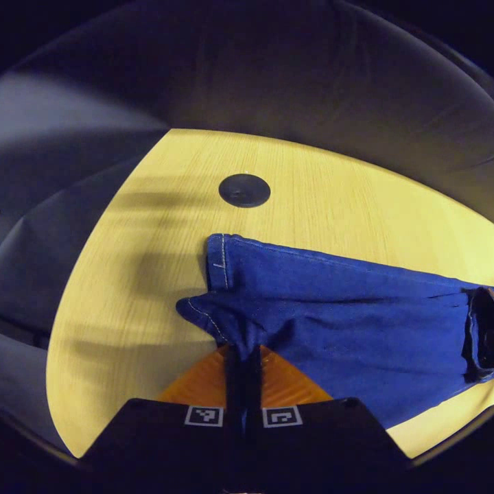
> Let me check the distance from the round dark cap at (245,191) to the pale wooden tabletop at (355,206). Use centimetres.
13
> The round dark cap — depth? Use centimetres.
23
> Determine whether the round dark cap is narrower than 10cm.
yes
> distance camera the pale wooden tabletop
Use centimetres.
23
